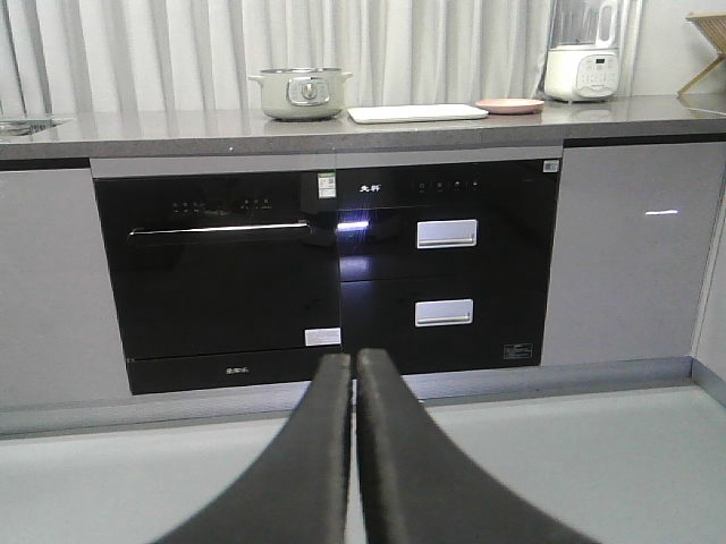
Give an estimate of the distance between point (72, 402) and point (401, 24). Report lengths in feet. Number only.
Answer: 5.2
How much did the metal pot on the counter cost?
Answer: The photo doesn't show what the pot cost, so I can't tell.
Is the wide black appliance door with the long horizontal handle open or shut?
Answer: It is shut.
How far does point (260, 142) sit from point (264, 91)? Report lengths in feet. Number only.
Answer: 1.1
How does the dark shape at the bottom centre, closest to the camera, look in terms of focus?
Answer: Blurry and out of focus
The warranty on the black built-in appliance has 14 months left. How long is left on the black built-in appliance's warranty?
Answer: There are 14 months left on its warranty.
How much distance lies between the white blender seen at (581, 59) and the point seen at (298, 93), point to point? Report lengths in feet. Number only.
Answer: 2.9
